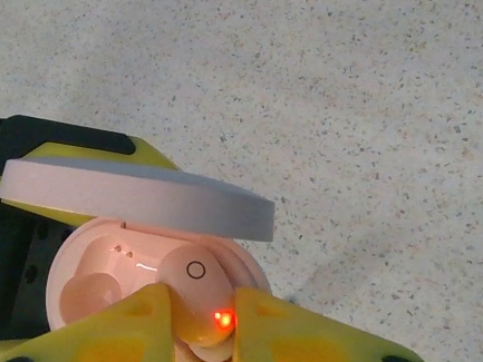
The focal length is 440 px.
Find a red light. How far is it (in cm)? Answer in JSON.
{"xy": [225, 316], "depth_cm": 8.8}
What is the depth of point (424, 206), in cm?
27.6
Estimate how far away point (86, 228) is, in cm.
11.4
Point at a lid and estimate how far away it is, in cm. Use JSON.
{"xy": [146, 195], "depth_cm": 7.3}
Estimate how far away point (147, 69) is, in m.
0.414
